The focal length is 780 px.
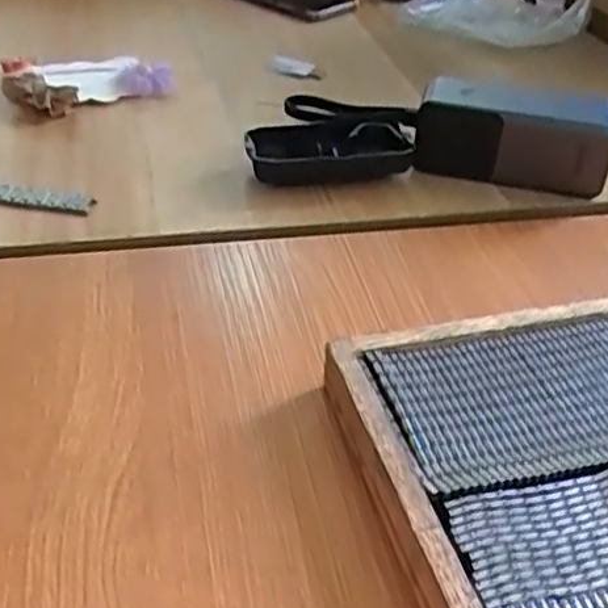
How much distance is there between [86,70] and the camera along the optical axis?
62.8 cm

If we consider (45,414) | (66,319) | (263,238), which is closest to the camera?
(45,414)

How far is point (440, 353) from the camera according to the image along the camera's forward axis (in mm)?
367

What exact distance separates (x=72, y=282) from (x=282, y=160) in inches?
6.12

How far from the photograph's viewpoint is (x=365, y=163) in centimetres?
51.7

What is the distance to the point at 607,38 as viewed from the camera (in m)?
0.771

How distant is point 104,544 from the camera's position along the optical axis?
306 mm

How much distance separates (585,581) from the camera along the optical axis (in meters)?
0.281

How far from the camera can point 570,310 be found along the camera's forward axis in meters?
0.394

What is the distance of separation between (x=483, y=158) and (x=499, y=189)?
0.082 feet

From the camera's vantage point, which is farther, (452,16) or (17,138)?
(452,16)

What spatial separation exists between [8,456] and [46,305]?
0.348 feet

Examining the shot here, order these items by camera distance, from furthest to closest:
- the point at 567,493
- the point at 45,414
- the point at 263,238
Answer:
the point at 263,238
the point at 45,414
the point at 567,493

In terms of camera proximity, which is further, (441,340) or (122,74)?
(122,74)

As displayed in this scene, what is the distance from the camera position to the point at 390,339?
37.1 centimetres

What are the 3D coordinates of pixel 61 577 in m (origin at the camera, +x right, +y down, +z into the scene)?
(-0.090, 0.101, 0.296)

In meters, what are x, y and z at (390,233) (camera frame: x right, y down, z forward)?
(0.054, -0.044, 0.488)

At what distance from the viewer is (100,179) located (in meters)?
0.537

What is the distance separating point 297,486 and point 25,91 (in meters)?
0.394

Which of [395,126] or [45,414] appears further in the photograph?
[395,126]

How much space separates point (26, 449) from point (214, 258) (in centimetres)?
16.6

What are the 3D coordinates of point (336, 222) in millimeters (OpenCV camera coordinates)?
(21, -52, 495)

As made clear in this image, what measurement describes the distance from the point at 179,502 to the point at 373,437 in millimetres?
84
